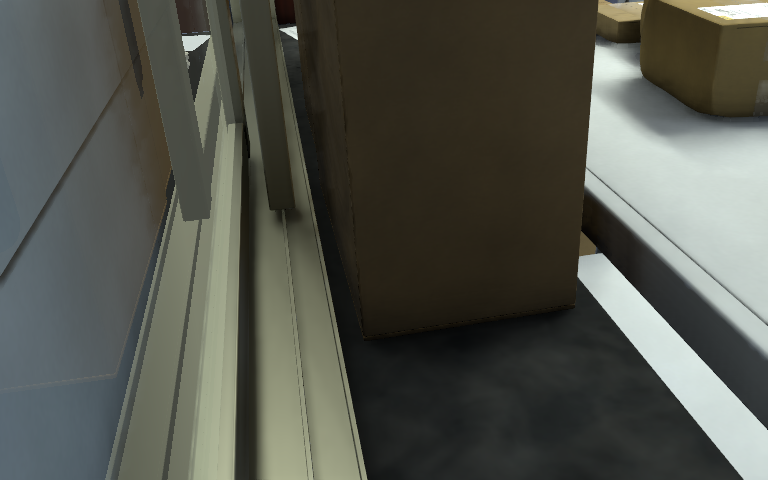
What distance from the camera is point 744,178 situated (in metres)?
0.627

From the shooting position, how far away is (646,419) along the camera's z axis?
426mm

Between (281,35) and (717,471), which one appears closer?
(717,471)

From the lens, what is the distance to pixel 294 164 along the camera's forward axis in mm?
793

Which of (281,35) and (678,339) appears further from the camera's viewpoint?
(281,35)

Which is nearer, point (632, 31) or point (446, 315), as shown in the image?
point (446, 315)

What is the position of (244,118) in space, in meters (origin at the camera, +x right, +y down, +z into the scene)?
(-0.148, -0.129, 0.763)

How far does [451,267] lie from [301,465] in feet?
0.574

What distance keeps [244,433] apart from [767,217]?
0.432m

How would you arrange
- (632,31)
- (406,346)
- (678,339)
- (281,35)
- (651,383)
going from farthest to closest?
(281,35), (678,339), (632,31), (406,346), (651,383)

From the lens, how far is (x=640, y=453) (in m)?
0.403

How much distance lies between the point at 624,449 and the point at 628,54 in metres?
0.765

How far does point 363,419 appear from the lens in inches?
17.35

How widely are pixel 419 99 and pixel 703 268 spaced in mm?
234

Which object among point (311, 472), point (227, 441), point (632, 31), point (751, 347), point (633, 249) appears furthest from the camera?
point (632, 31)

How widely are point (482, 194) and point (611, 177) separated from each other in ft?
0.725

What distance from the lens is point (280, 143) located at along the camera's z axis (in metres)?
0.630

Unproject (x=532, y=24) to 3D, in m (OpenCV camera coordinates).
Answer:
(0.089, -0.129, 0.431)

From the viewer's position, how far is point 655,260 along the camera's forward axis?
522mm

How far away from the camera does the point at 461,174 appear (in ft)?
1.532

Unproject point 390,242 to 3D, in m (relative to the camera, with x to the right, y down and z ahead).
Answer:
(0.004, 0.002, 0.480)

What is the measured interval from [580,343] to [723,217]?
0.172 meters

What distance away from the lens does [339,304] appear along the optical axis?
0.559 metres
